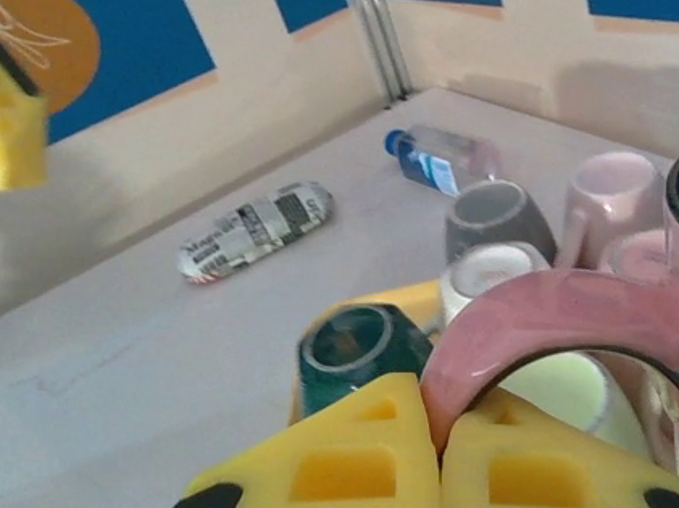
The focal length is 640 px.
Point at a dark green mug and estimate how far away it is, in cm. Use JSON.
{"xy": [365, 342], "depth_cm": 32.0}
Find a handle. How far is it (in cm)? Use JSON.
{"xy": [541, 313], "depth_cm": 7.9}
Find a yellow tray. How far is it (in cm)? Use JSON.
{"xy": [420, 300], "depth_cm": 50.5}
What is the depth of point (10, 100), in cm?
21.7
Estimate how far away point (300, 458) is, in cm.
6.9
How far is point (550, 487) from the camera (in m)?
0.071
